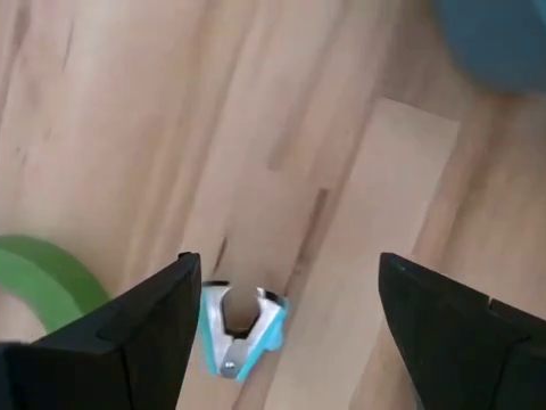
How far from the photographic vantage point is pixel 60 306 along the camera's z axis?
0.577ft

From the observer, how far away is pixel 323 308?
19.3cm

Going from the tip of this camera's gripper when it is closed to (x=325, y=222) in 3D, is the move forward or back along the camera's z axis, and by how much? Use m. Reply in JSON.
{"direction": "forward", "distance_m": 0.079}

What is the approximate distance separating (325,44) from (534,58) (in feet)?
0.296

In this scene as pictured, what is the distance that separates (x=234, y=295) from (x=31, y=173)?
0.129m

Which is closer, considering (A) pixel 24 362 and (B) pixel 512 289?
(A) pixel 24 362

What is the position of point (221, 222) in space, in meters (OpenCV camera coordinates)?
(-0.027, 0.009, 0.192)

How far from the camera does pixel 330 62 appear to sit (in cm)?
18.1

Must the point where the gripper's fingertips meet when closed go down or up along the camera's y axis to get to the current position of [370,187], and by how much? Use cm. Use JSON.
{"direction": "up", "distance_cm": 2.9}

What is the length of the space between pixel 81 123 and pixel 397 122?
0.534 ft

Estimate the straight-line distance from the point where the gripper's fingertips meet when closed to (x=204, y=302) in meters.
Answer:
0.083

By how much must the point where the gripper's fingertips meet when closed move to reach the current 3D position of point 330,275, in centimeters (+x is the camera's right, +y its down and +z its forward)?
(2.3, 1.6, 8.1)

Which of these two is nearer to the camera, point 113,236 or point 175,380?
point 175,380

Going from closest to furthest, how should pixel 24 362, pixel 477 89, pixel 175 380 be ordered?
pixel 24 362
pixel 175 380
pixel 477 89

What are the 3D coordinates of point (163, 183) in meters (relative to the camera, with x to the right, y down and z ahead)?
(-0.058, -0.011, 0.192)

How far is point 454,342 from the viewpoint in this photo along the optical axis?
0.240ft

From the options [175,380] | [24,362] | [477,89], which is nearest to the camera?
[24,362]

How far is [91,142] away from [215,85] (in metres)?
0.073

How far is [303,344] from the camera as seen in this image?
195 millimetres

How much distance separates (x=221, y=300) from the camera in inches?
6.97

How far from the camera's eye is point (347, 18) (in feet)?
0.587

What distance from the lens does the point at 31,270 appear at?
17.5cm

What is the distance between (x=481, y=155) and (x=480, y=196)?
2.0 centimetres

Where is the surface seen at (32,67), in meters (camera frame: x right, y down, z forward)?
(-0.128, -0.073, 0.190)

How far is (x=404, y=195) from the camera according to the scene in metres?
0.185

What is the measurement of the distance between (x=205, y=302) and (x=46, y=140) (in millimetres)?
122

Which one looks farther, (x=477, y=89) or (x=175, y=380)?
(x=477, y=89)
